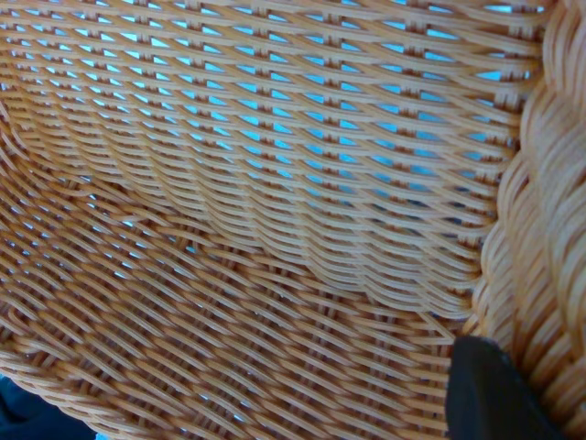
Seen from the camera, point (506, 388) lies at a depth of 0.099 m.
